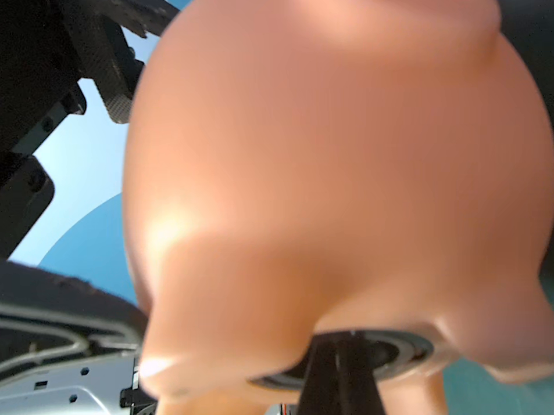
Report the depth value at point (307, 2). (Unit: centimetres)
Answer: around 6.4 centimetres
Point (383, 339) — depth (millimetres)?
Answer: around 83 millimetres
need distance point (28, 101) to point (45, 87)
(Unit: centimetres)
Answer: around 0.8 centimetres
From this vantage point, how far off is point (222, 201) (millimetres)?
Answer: around 66 millimetres
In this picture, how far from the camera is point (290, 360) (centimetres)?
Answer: around 7.2 centimetres
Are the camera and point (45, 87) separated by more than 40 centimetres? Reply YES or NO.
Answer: NO
